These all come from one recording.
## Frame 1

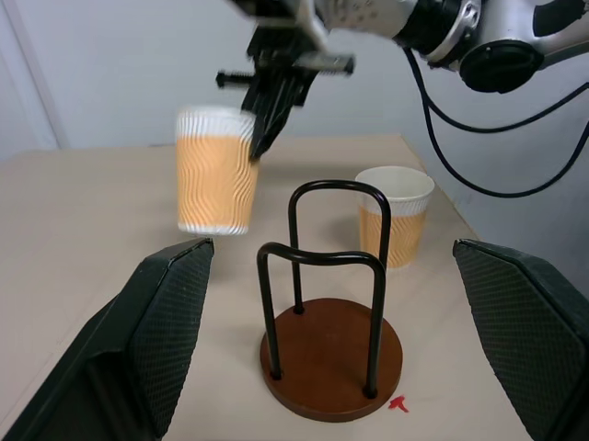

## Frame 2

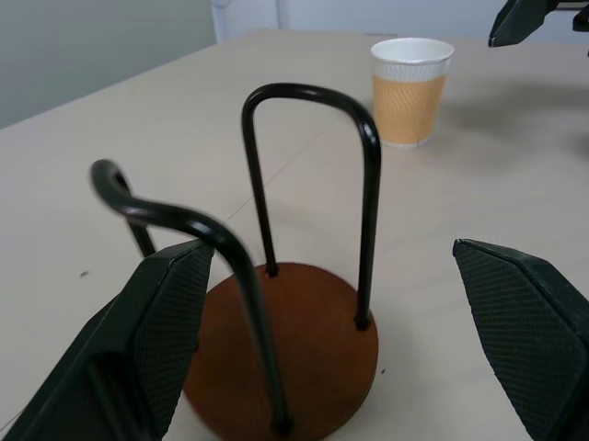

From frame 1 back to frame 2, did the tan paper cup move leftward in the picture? no
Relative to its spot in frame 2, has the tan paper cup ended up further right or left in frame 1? left
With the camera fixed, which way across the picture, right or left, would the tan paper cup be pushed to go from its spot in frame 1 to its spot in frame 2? right
